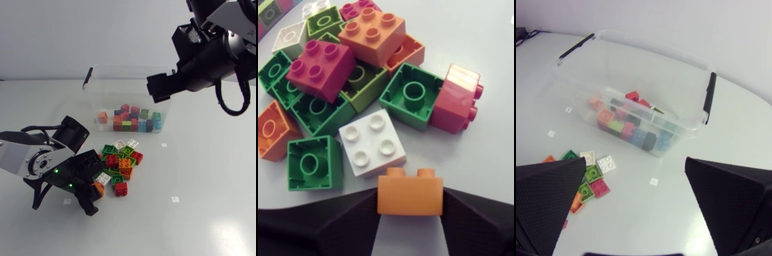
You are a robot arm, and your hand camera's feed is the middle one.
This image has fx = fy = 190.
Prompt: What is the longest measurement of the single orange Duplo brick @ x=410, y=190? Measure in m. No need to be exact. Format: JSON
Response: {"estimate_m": 0.03}

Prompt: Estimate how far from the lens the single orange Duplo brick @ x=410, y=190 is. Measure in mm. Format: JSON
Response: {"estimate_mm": 91}

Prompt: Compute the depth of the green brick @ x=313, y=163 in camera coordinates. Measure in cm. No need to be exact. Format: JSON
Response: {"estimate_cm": 11}

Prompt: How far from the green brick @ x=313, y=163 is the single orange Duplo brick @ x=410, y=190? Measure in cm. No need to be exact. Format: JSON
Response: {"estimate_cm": 7}

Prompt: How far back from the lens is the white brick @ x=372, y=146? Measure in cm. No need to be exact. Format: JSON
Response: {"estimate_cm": 11}

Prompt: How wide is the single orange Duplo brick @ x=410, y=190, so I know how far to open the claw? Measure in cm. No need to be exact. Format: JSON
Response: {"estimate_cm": 2}

